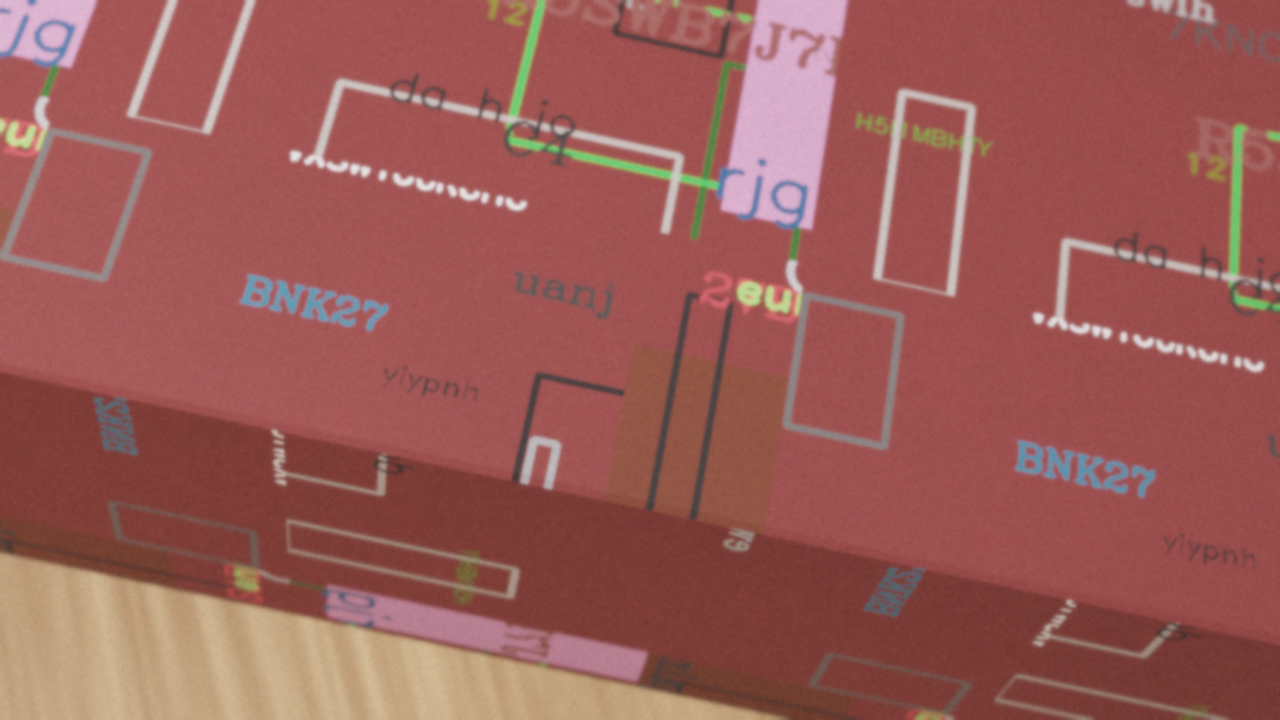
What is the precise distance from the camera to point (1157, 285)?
0.881 feet

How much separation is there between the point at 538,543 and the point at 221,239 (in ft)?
0.178

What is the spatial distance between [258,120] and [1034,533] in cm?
11.0

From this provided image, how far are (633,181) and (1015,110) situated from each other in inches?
2.14

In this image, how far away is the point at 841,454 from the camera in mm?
251

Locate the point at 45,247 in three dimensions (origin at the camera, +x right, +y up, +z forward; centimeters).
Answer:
(-7.2, 1.4, 25.0)

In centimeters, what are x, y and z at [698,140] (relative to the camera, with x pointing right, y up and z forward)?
(0.8, 2.9, 27.0)

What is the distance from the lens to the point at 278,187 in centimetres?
25.8

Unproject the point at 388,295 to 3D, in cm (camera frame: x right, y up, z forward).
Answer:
(-3.1, 0.8, 25.3)

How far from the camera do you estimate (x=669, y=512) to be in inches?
9.63

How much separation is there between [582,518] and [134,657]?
0.256 feet

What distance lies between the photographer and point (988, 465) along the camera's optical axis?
253 millimetres

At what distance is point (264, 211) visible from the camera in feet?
0.840

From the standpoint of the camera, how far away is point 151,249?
0.251m

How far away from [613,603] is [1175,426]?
75 mm

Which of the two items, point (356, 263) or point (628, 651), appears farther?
point (628, 651)

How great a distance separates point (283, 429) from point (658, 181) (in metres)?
0.059

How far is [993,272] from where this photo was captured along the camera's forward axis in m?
0.266

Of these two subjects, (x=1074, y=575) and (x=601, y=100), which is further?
(x=601, y=100)

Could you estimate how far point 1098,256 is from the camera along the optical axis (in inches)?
10.61

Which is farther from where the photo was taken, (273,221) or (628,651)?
(628,651)
